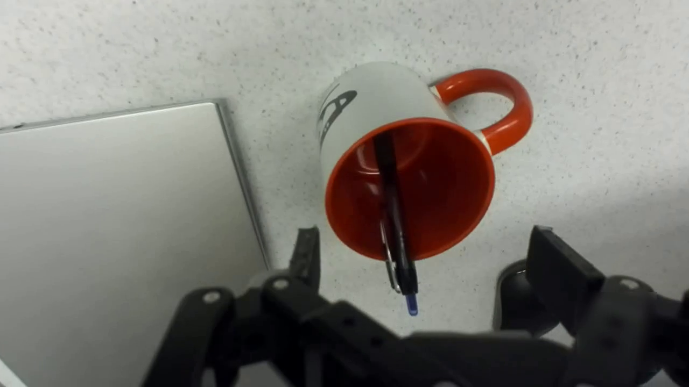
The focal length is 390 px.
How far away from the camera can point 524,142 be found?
29.2 centimetres

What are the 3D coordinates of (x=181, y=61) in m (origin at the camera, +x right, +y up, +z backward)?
(-0.099, 0.081, -0.238)

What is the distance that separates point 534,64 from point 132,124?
0.26m

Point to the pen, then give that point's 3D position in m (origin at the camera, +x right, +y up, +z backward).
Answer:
(398, 226), at (0.027, -0.016, -0.209)

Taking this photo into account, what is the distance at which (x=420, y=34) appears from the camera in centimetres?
24.4

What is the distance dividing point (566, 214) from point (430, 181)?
6.01 inches

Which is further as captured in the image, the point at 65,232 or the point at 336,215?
the point at 65,232

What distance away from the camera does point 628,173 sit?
31.7 cm

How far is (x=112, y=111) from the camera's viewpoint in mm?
250

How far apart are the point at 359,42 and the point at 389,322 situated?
0.26m

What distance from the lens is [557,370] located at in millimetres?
82

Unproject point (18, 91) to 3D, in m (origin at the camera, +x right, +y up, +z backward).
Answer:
(-0.198, 0.063, -0.238)

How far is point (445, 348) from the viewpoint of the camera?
92 millimetres

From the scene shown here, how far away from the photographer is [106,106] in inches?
9.77

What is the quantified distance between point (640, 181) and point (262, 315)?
34.1cm

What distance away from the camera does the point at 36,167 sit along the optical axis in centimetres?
24.6

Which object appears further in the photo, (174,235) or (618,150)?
(618,150)

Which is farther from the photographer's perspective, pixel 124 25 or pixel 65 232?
pixel 65 232
